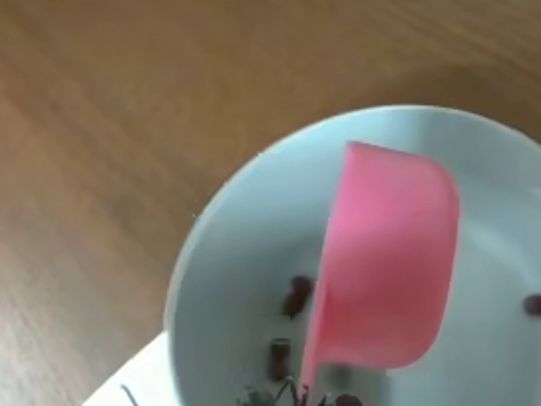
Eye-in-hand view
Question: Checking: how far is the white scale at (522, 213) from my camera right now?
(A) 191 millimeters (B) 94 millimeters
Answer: A

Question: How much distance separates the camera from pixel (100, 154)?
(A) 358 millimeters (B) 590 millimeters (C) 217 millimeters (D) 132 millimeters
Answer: A

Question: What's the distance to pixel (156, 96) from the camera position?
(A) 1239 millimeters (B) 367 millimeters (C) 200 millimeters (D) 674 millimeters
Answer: B

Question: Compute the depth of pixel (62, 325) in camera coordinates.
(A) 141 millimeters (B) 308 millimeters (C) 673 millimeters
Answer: B

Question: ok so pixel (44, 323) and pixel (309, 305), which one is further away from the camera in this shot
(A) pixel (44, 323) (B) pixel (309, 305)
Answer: A

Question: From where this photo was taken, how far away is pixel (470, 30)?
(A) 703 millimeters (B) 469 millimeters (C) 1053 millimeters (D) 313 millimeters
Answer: D

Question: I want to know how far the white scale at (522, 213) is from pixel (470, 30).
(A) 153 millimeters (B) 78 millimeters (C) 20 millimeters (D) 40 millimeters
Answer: A

